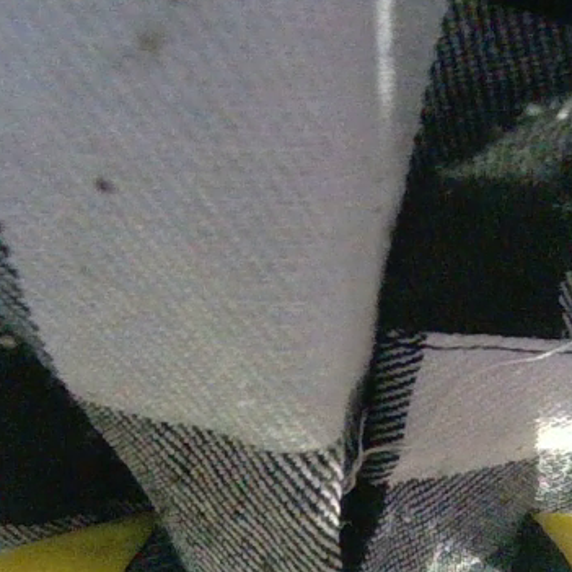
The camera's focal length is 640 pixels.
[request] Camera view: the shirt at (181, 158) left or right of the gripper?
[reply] left
